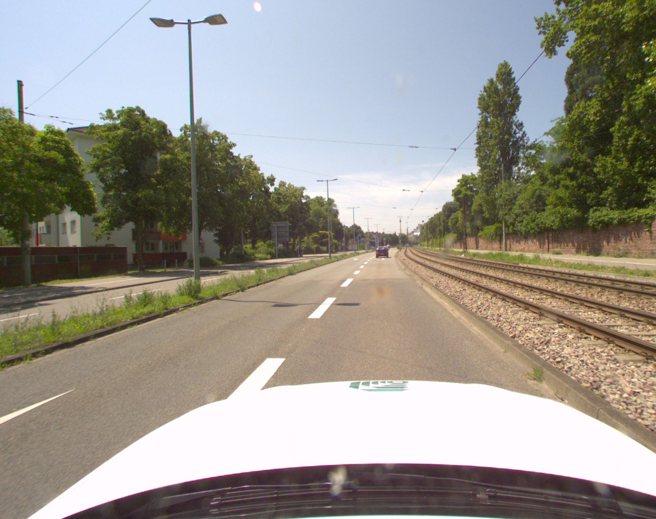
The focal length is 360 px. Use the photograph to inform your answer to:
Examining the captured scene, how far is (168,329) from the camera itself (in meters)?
7.73

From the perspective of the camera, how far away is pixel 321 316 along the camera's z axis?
26.8 feet

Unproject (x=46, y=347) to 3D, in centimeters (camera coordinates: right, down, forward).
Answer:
(-422, 130, 618)

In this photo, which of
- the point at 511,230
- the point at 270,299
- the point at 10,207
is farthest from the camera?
the point at 511,230

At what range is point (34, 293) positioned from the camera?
17754mm

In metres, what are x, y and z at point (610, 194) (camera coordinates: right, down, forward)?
(16.87, -3.76, 19.45)

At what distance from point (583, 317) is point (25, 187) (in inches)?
893

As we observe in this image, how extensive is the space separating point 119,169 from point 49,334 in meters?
23.4

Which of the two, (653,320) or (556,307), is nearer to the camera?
(653,320)

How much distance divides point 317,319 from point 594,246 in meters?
23.1

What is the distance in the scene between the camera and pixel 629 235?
60.9 feet

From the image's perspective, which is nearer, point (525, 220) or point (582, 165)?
point (582, 165)

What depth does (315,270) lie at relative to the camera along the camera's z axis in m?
26.1

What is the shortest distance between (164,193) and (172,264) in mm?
17833

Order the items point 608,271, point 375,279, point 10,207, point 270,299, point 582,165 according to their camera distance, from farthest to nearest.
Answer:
point 582,165, point 10,207, point 375,279, point 608,271, point 270,299

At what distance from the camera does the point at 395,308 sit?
8848mm

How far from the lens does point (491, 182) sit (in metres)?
41.9

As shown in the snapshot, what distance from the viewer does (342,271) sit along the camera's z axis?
23788 mm

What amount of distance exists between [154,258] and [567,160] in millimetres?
43003

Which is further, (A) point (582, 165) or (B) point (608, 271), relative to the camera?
(A) point (582, 165)

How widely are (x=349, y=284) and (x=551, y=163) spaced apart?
21183mm

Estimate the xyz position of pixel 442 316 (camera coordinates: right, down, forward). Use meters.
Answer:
(2.49, 1.21, 7.62)

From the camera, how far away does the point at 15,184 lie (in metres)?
18.0
